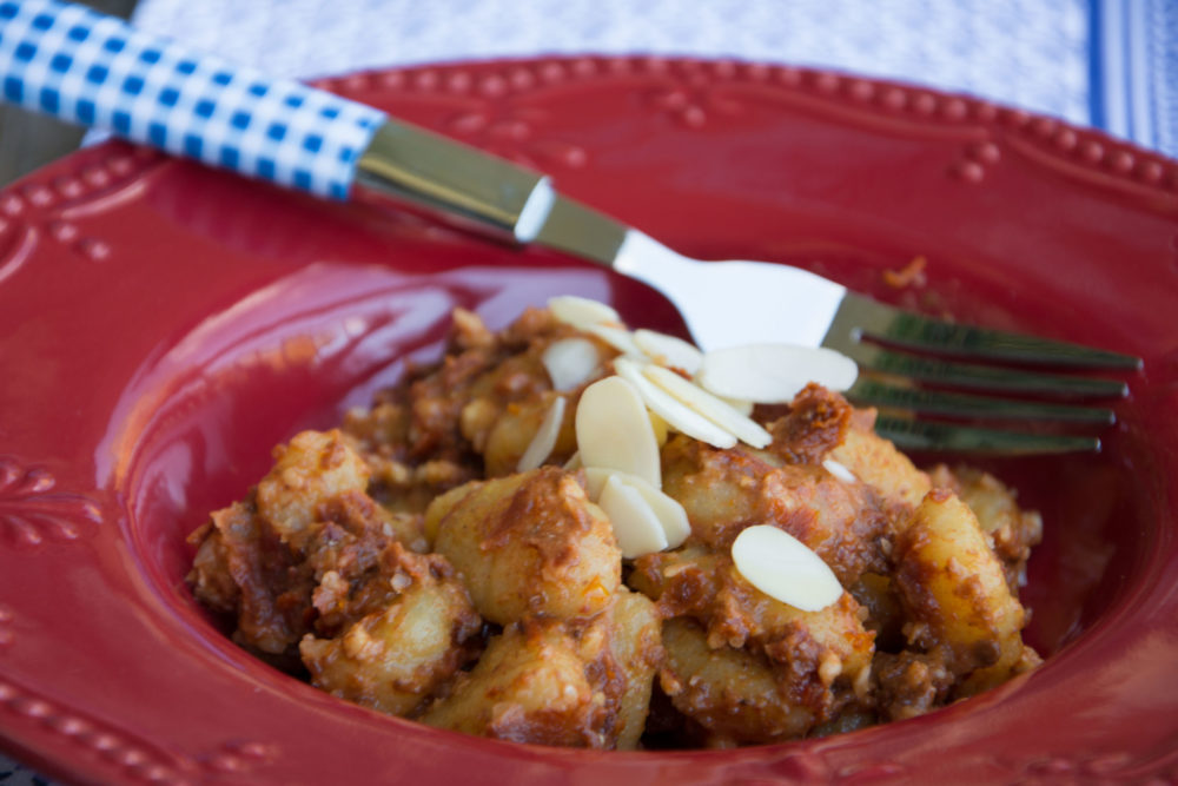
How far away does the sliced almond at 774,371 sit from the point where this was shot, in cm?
25.7 cm
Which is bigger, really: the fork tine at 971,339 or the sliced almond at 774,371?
the fork tine
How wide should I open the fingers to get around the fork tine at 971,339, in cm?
0.4 cm
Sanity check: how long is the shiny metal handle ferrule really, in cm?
2.9 cm
